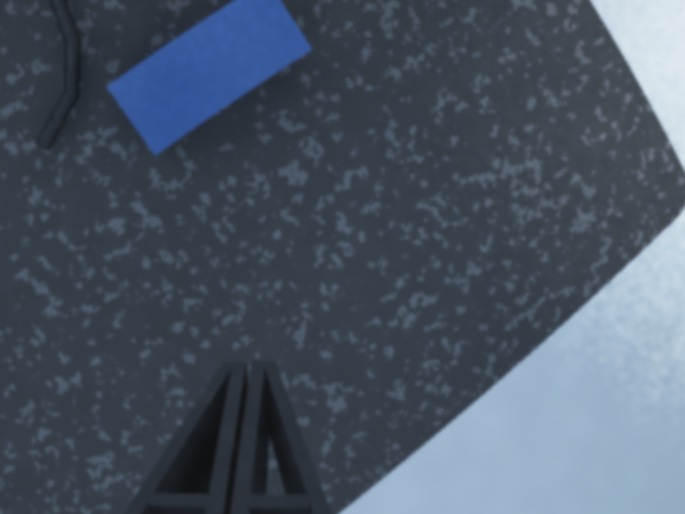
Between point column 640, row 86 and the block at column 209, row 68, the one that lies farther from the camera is point column 640, row 86.
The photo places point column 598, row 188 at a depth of 0.23 metres.
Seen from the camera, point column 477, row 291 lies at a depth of 0.23 metres.
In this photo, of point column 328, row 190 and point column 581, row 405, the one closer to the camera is point column 328, row 190.
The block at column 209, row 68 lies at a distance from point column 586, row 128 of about 0.13 metres.
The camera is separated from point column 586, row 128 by 0.22 metres.
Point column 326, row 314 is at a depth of 0.22 metres.
